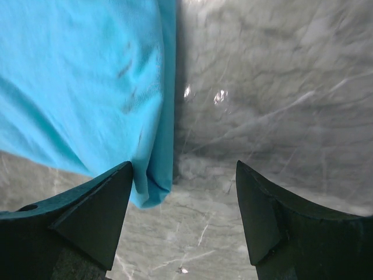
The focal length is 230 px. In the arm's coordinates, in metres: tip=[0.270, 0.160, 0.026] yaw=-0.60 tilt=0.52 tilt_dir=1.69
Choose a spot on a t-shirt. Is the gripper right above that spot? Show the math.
T-shirt: at (81, 76)
Where the gripper would land: (191, 155)
Offset right in the image ≈ -0.068 m
Offset up in the image ≈ 0.054 m
Image right, in the arm's axes = (cos(yaw), sin(yaw)) = (cos(-0.60), sin(-0.60)) = (0.825, -0.565)
Image up, in the arm's axes = (-sin(yaw), cos(yaw)) = (0.565, 0.825)
Move = offset right · image right + offset up · image up = -0.068 · (0.825, -0.565) + 0.054 · (0.565, 0.825) = (-0.026, 0.083) m
Target = tip + move = (0.270, 0.160) + (-0.026, 0.083) = (0.244, 0.243) m
Distance to move = √((-0.026)² + 0.083²) = 0.087 m
Lined up (within 0.02 m)? 0.087 ≥ 0.02, so no
